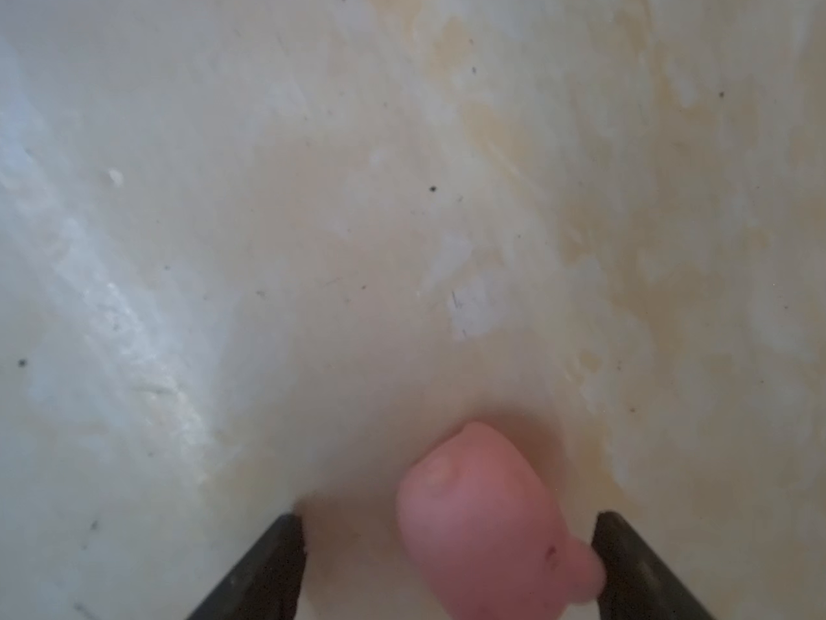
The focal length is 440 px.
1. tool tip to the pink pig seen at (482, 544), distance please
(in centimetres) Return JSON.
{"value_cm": 1.6}
